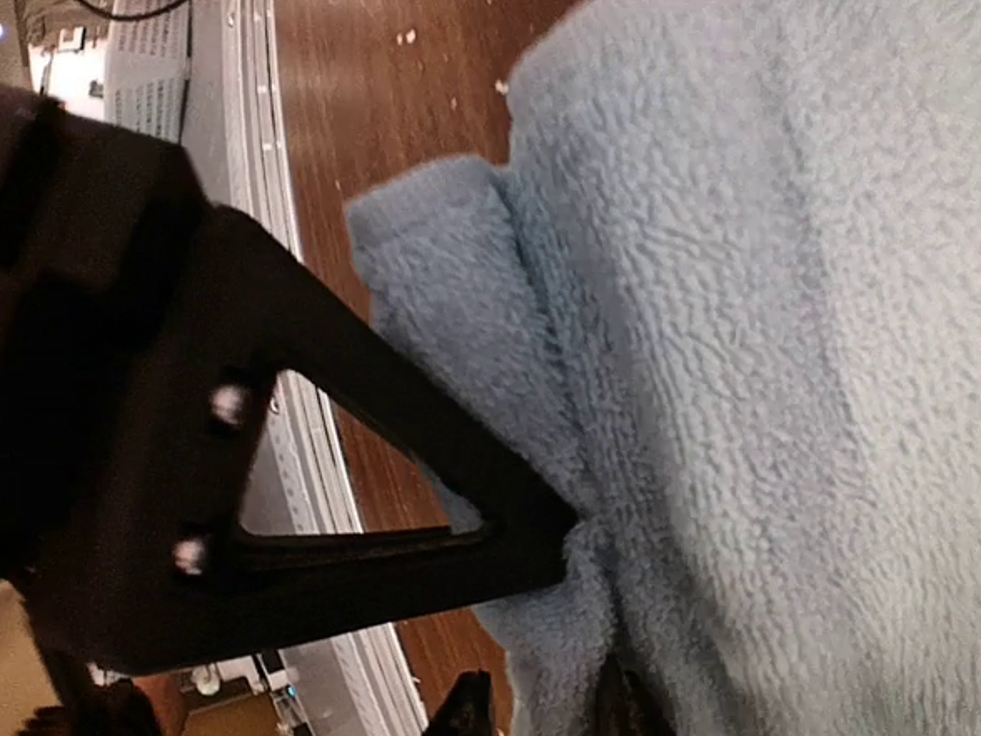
> Seen from my wrist camera, is the light blue towel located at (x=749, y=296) above or below my line, and how far, in cm? Roughly is fine.
up 7cm
> Side of the light blue towel with respect to the end effector: left or right?
right
> The light blue towel — depth, in cm? Roughly is fine.
7cm
